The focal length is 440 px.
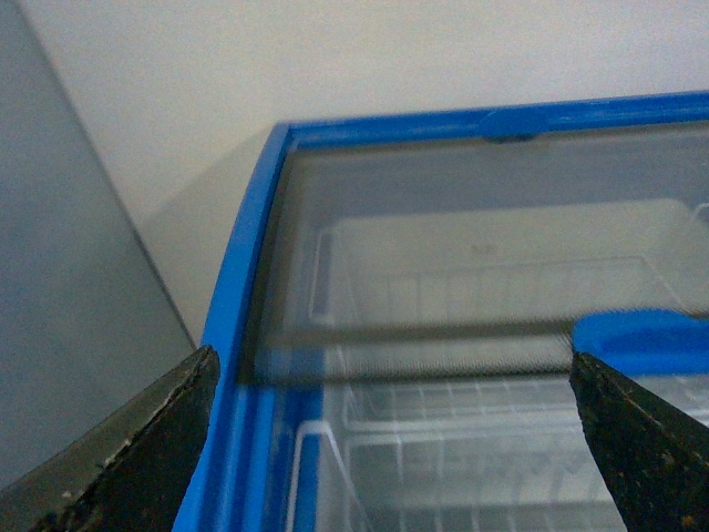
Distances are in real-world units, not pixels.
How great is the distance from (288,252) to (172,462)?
0.916 feet

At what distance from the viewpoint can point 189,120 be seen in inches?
20.45

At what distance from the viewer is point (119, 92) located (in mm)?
496

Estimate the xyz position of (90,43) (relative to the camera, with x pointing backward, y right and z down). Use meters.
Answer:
(-0.462, -0.278, -0.242)

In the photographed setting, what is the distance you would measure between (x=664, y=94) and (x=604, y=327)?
0.408 metres

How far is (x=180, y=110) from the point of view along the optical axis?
511 mm

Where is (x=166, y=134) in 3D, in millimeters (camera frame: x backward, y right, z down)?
(-530, -226, -166)

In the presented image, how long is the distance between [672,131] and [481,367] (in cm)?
38.2

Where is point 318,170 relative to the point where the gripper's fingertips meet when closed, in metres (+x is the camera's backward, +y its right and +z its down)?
(-0.344, -0.045, -0.124)

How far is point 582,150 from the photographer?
44.2 cm

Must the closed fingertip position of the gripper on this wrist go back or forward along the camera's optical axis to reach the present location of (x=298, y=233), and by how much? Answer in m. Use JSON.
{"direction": "forward", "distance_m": 0.269}

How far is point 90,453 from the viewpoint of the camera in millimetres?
65

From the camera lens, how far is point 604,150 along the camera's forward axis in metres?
0.439

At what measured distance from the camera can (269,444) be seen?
260 mm

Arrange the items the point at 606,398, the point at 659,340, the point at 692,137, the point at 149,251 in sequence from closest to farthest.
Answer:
the point at 606,398 → the point at 659,340 → the point at 692,137 → the point at 149,251

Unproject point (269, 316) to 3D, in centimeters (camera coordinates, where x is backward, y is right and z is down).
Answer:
(-30.1, -5.7, 3.0)

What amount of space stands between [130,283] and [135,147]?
187 millimetres

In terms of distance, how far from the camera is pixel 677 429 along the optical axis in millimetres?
72

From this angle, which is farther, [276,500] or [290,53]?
[290,53]

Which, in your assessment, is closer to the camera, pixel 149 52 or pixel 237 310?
pixel 237 310

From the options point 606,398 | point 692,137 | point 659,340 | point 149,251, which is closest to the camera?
point 606,398

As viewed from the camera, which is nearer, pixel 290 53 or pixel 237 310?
pixel 237 310

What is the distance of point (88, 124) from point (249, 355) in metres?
0.418

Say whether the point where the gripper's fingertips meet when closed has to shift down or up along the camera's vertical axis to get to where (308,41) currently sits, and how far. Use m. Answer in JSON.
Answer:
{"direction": "up", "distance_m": 0.267}

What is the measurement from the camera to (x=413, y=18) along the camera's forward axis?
1.494ft

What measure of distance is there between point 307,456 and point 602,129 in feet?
1.441

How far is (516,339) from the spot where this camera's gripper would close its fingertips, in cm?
18.9
